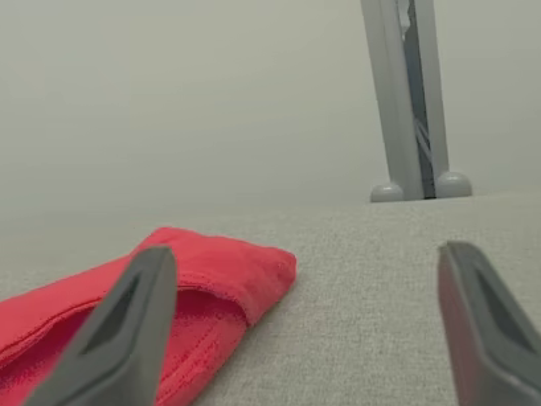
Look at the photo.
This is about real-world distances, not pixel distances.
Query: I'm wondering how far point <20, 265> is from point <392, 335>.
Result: approximately 0.276 m
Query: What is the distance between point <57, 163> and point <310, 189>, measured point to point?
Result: approximately 0.311 m
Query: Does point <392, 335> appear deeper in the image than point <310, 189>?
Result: no
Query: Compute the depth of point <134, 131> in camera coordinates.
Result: approximately 0.759 m
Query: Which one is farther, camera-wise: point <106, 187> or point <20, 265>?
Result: point <106, 187>
